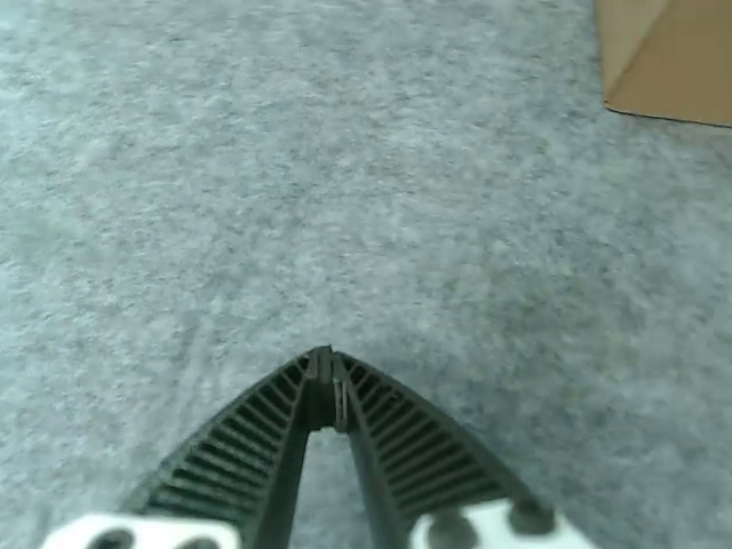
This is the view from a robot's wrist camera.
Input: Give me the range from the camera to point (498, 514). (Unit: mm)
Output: It's roughly 76 mm from the lens.
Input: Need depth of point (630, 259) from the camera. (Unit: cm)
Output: The depth is 18.7 cm.
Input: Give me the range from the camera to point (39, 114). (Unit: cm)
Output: Close to 20.6 cm.
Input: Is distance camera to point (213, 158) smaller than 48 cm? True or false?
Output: True
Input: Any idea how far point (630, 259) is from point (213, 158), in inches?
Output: My estimate is 6.3 in.
